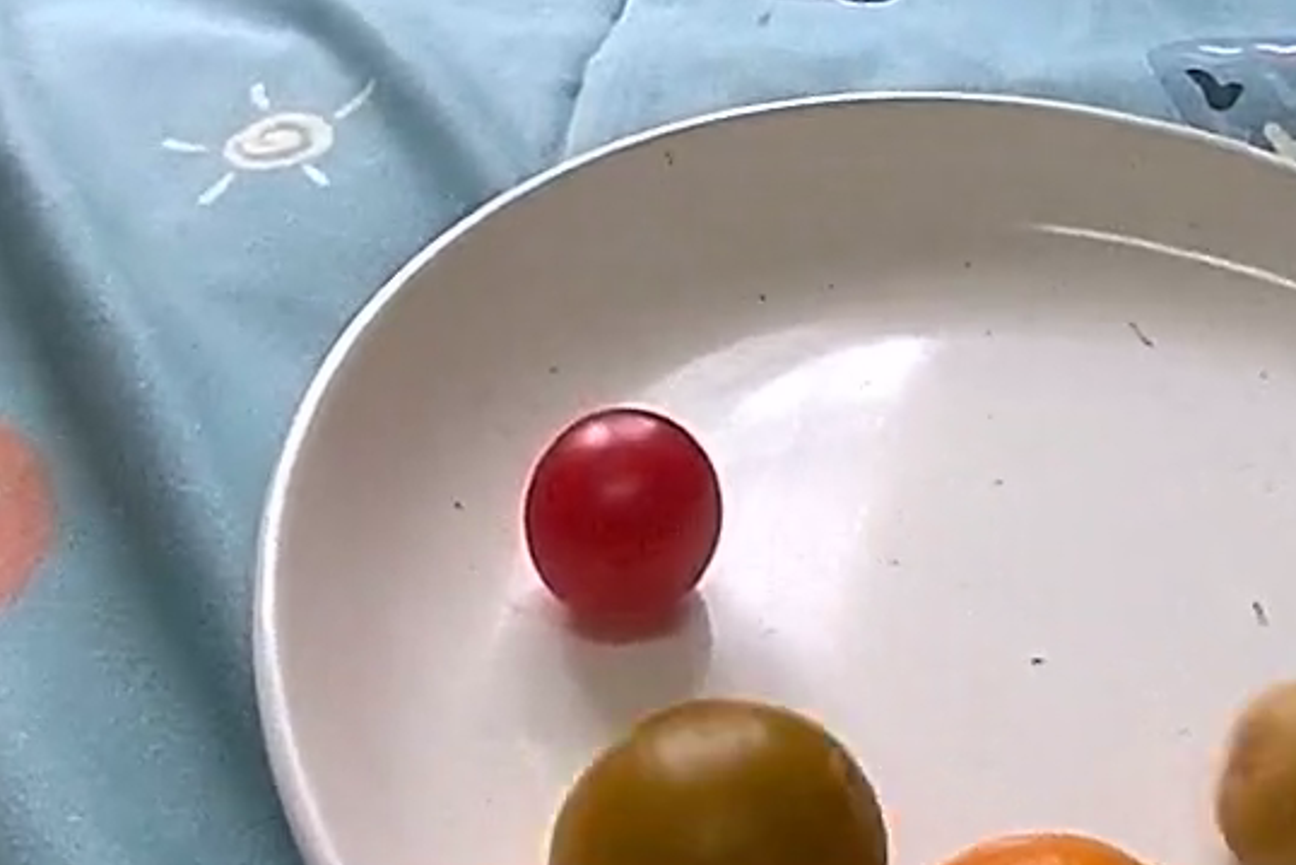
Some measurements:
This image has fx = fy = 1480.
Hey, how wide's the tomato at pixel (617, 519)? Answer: 0.029 m.
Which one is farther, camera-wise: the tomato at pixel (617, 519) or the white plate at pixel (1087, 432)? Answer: The white plate.
